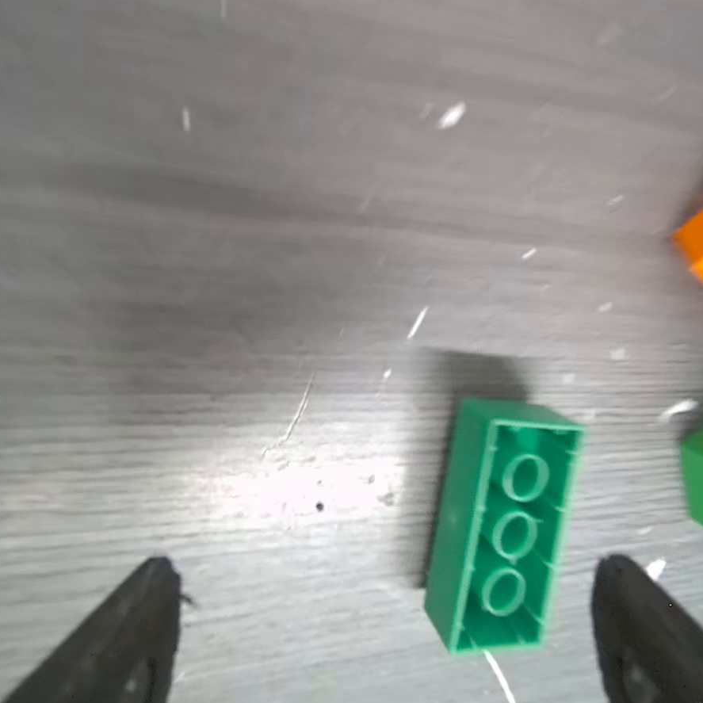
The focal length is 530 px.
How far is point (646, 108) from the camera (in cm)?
17.7
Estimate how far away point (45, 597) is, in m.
0.131
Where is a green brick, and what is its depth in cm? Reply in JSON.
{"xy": [507, 488], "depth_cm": 14.7}
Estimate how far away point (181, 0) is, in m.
0.127
